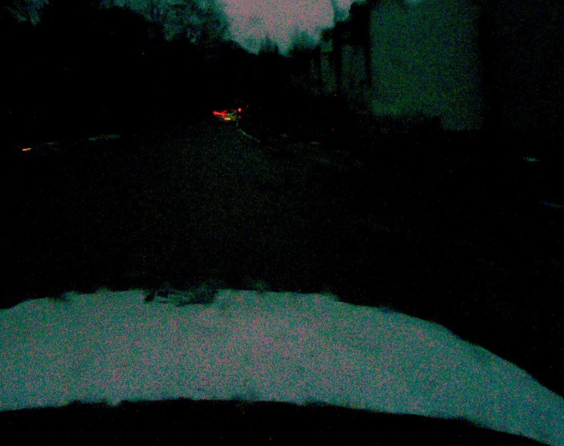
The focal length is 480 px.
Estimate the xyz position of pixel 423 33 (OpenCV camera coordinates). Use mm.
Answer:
(5279, -6993, 18676)

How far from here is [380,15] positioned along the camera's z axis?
58.5 ft

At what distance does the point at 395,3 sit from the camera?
18.4 m

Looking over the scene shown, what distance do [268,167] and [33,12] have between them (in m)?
8.17

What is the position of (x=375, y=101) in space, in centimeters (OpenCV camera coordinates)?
(350, -453, 1904)

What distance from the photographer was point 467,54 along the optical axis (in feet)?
62.2

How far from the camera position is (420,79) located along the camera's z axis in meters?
19.0

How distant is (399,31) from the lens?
733 inches

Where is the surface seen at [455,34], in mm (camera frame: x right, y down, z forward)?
(6395, -6927, 18797)

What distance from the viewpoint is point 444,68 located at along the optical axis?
747 inches

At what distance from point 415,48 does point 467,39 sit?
183 centimetres

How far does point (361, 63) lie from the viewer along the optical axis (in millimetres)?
20302

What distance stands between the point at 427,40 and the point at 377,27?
6.06ft

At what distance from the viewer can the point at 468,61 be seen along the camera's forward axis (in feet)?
62.3

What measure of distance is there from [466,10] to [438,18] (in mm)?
1008

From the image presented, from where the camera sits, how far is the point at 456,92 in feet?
62.9
